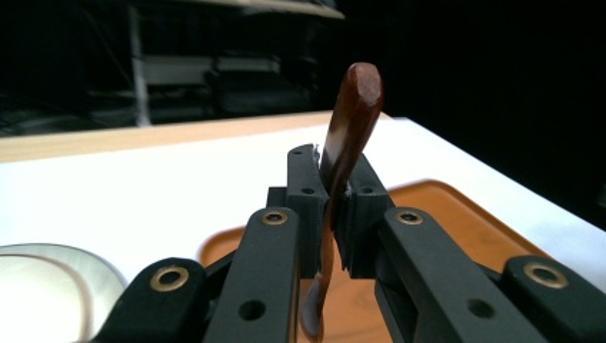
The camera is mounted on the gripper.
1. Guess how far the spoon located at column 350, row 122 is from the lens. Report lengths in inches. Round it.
Around 3 inches
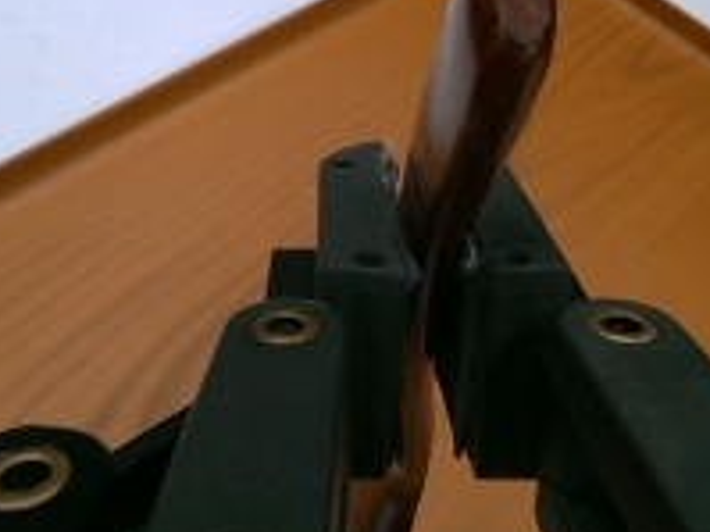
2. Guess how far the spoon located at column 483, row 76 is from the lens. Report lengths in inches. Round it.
Around 3 inches
